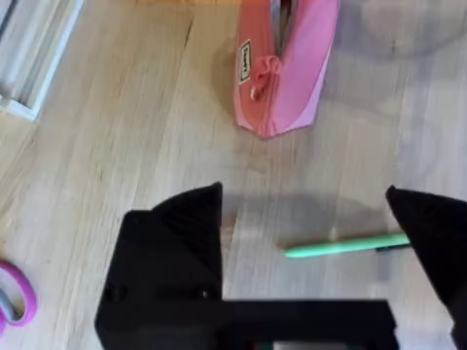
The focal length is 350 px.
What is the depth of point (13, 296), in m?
0.35
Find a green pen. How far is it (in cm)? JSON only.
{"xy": [394, 239], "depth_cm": 32.6}
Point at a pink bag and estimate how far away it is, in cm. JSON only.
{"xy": [279, 73], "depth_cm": 28.6}
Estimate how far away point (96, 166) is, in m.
0.37
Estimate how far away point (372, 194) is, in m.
0.34
